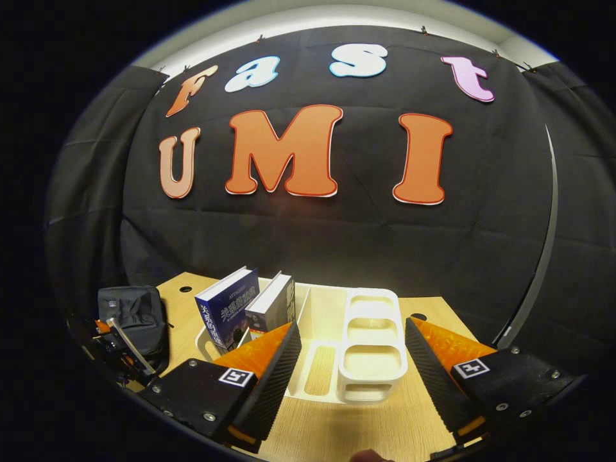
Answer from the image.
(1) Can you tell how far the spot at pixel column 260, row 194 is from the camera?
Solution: 0.622 m
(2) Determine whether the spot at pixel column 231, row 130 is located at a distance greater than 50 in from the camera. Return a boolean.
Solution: false
